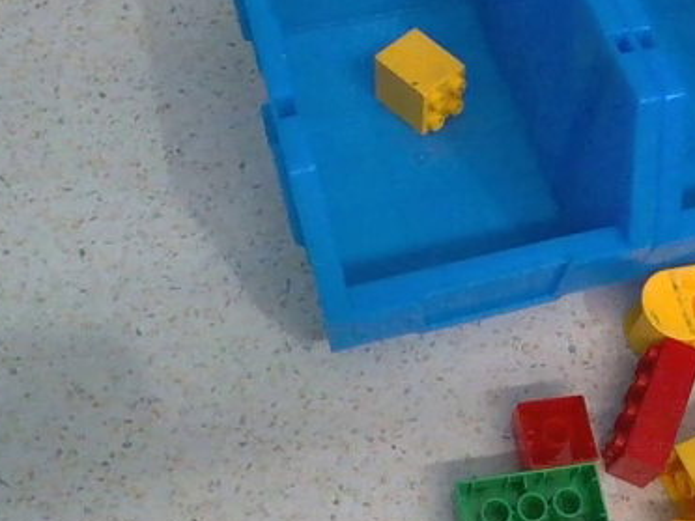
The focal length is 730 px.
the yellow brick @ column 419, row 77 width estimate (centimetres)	5.4
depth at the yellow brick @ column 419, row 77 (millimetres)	390
